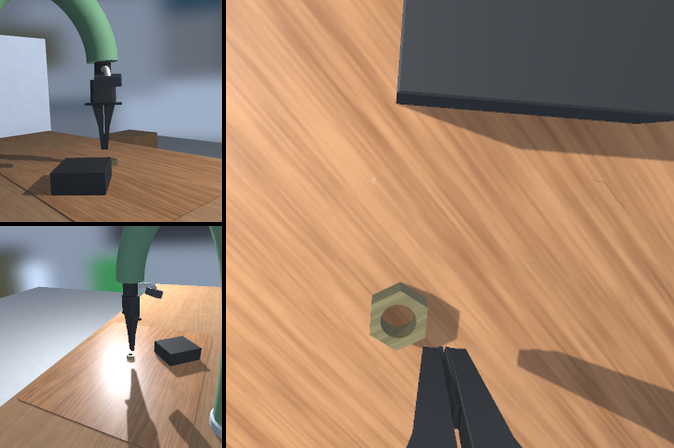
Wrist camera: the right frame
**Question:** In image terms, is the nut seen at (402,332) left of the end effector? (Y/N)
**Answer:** Y

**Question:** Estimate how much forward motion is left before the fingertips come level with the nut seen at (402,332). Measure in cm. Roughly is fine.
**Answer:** 3 centimetres

